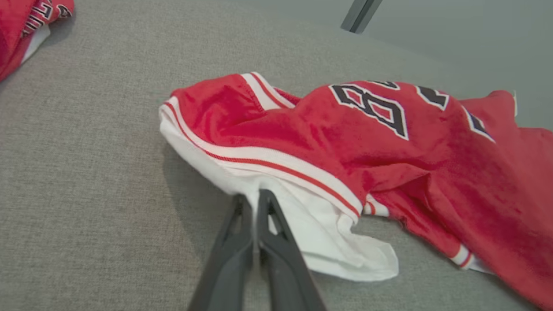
depth at the surface at (546, 223): 208 mm
Distance (the surface at (546, 223), the surface at (311, 46)): 277 mm
the surface at (201, 29) camera depth: 300 mm
the surface at (403, 45) observed depth: 771 mm
lens-to-surface at (285, 54) distance: 315 mm
nearer the camera, the surface at (311, 46) or the surface at (103, 0): The surface at (103, 0)
